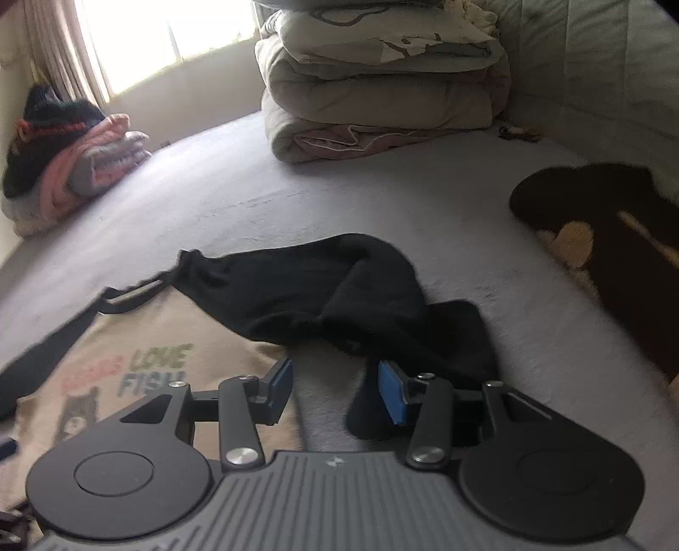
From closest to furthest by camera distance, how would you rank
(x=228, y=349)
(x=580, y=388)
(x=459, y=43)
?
(x=580, y=388) < (x=228, y=349) < (x=459, y=43)

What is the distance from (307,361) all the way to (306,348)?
0.48 inches

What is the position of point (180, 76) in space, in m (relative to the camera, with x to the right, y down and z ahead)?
(-1.139, -1.538, 1.730)

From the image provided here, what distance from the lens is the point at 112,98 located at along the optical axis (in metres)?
1.67

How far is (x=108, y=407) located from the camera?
0.23 m

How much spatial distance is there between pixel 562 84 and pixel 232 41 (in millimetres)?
2256

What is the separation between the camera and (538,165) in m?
0.38

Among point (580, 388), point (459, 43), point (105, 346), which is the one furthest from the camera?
point (459, 43)

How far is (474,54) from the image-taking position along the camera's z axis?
43.2cm

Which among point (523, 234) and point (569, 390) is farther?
point (523, 234)

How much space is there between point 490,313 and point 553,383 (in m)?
0.08

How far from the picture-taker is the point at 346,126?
0.51 meters

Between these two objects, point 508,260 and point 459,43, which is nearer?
point 508,260

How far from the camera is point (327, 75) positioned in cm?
43.7

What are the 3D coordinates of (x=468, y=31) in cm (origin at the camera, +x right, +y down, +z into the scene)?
(23.5, -45.5, 38.7)

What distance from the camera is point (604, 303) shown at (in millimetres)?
190

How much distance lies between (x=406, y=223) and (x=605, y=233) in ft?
0.69

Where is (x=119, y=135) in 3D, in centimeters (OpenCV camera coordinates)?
(-90.4, -63.6, 98.4)

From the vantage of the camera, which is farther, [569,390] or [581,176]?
[581,176]

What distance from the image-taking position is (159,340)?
0.917ft

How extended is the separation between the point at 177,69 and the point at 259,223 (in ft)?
7.33

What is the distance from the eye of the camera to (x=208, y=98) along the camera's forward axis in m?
1.88

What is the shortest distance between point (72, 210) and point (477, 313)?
1.34 metres
